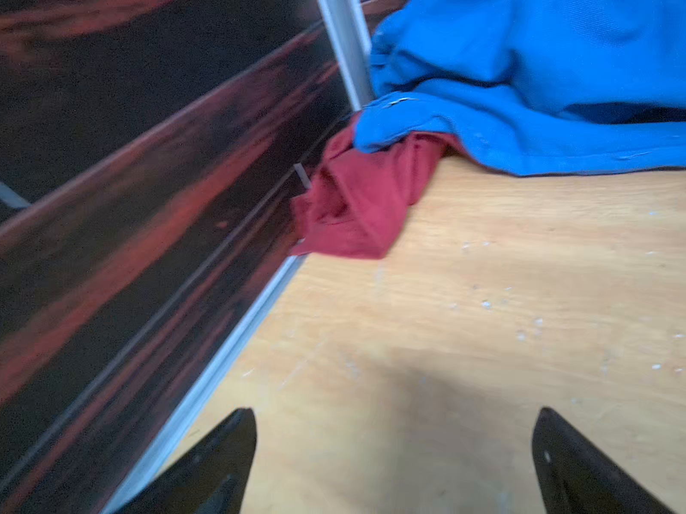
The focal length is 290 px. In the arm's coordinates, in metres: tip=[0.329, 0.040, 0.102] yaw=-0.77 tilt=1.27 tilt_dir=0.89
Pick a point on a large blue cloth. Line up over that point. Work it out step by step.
Large blue cloth: pixel (545, 89)
Where the gripper would land: (426, 483)
Gap right in the picture ≈ 0.155 m
Gap up in the picture ≈ 0.257 m
Picture right, in the arm's axes = (cos(yaw), sin(yaw)) = (cos(-0.77), sin(-0.77)) = (0.718, -0.696)
Picture up, in the arm's axes = (-sin(yaw), cos(yaw)) = (0.696, 0.718)
Move = gap right × picture right + gap up × picture up = 0.155 × (0.718, -0.696) + 0.257 × (0.696, 0.718) = (0.290, 0.077) m
Target = tip + move = (0.329, 0.040) + (0.290, 0.077) = (0.619, 0.117) m
Distance to move = √(0.290² + 0.077²) = 0.300 m
Lined up before the move (within 0.02 m)? 0.300 ≥ 0.02, so no
